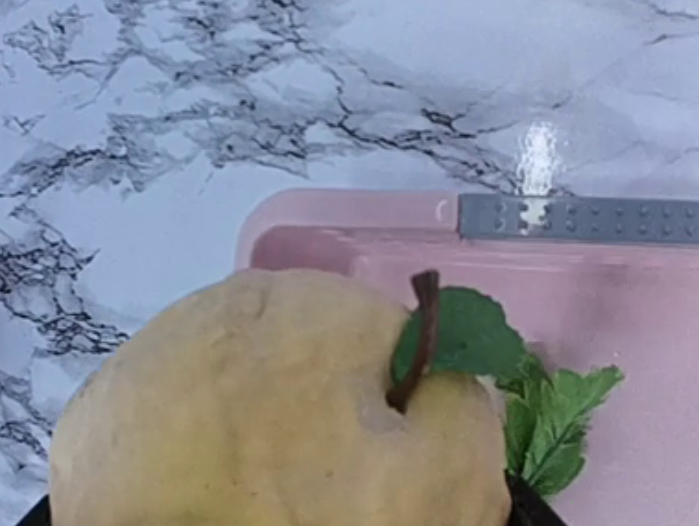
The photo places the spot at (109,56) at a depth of 309 millimeters.
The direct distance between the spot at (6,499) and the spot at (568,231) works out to 341 millimeters.
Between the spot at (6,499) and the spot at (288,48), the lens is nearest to the spot at (288,48).
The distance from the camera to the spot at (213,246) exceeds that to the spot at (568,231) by 126 millimeters.
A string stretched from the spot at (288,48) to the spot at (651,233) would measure 186 millimeters.
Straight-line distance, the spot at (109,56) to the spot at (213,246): 123 millimeters.
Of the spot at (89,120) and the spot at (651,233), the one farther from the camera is the spot at (89,120).
